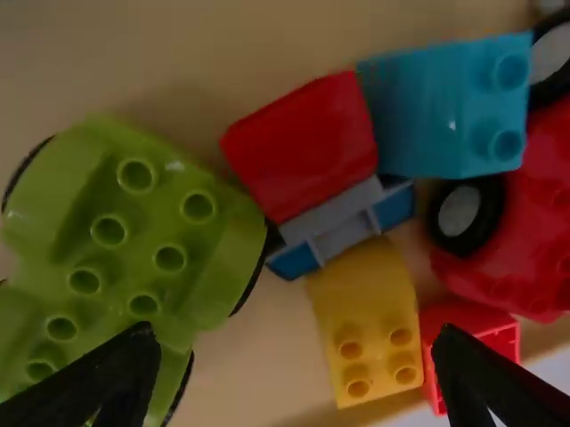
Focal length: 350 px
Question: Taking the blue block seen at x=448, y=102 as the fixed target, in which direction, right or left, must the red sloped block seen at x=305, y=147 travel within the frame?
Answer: Right.

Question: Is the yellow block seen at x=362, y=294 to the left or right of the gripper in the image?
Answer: Right.

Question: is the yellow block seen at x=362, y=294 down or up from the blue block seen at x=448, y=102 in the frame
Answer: Down.

